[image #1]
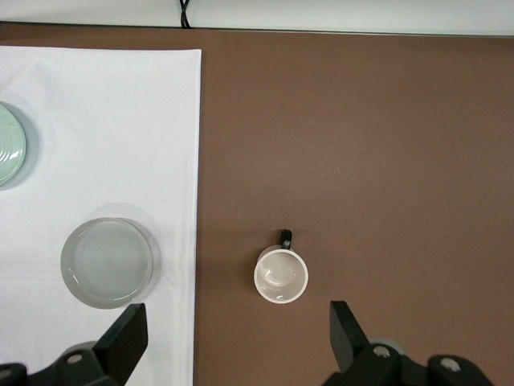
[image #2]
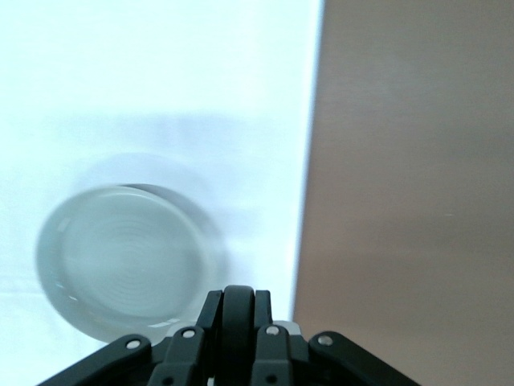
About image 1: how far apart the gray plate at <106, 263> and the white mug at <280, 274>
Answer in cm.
35.9
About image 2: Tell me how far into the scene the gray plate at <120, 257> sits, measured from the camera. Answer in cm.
33.7
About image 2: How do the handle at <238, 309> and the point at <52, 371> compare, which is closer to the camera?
handle at <238, 309>
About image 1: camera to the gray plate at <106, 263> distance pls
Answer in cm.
63.7
